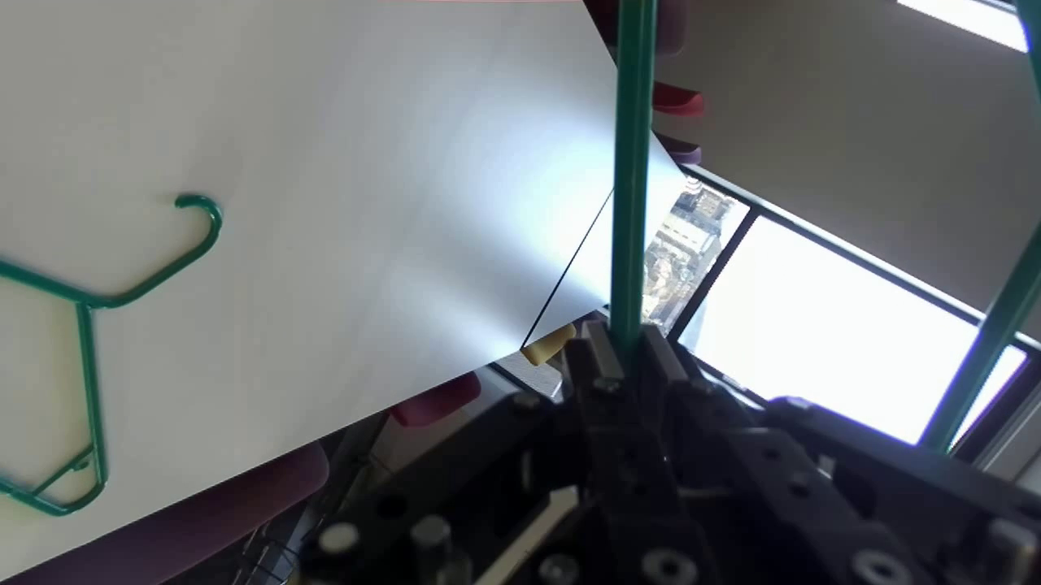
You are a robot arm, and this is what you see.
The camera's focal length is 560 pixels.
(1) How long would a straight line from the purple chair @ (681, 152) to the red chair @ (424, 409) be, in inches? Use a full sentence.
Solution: distance from the purple chair @ (681, 152) to the red chair @ (424, 409) is roughly 69.0 inches
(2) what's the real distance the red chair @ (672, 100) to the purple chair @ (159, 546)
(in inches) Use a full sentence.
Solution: The 3D distance between the red chair @ (672, 100) and the purple chair @ (159, 546) comes to 68.0 inches.
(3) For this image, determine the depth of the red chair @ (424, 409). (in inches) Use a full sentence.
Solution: The red chair @ (424, 409) lies at roughly 46.9 inches from the camera.
